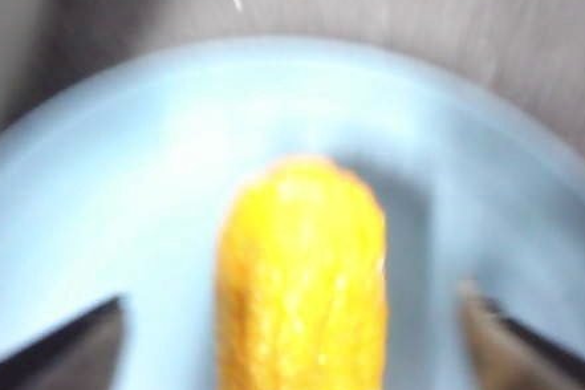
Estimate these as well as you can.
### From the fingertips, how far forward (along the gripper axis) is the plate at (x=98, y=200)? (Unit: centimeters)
3.9

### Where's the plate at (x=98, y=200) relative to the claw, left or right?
left

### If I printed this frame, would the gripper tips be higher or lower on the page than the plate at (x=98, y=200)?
lower

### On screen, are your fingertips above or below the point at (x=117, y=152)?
below

